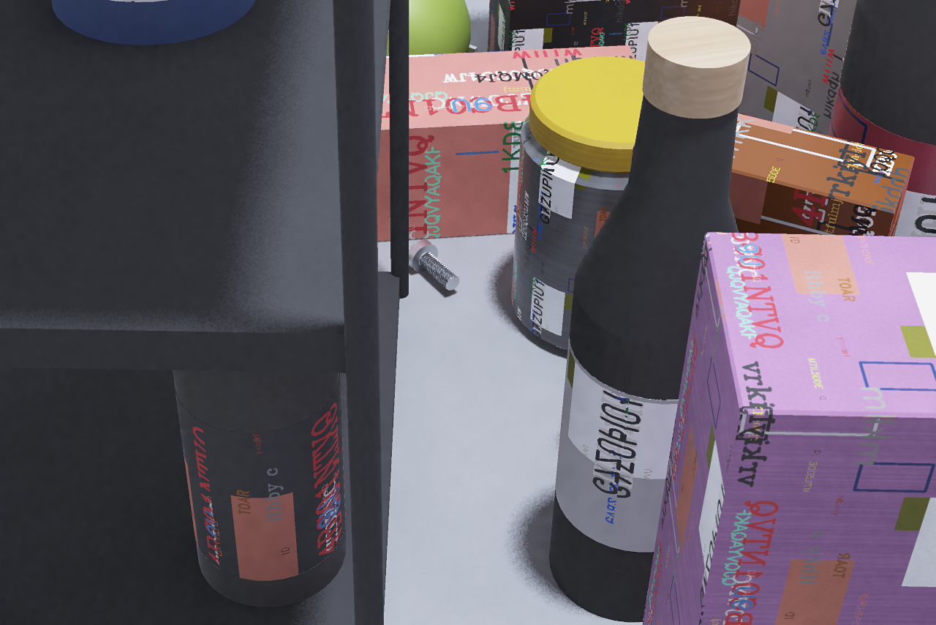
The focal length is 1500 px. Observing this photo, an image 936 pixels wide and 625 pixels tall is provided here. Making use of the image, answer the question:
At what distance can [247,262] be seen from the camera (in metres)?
0.386

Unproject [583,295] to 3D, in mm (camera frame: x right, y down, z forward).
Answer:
(38, -6, 491)

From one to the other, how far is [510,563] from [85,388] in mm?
197

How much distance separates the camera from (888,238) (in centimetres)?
39.7

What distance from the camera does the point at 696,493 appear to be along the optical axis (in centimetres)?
40.3

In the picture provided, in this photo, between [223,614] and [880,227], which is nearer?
[880,227]

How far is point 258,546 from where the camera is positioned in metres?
0.529

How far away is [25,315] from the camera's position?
0.368 metres

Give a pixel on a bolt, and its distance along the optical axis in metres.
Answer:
[431, 263], 0.713 metres

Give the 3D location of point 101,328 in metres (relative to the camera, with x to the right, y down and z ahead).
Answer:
(-0.089, 0.004, 0.365)

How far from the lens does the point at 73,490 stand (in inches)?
23.31

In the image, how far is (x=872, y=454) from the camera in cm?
35.4

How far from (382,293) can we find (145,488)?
15.2 centimetres

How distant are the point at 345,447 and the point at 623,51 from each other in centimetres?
26.9

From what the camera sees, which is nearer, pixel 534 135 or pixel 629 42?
pixel 534 135

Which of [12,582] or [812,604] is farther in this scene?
[12,582]

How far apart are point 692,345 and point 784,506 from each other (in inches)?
2.50

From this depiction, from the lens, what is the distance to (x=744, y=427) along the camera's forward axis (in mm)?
348
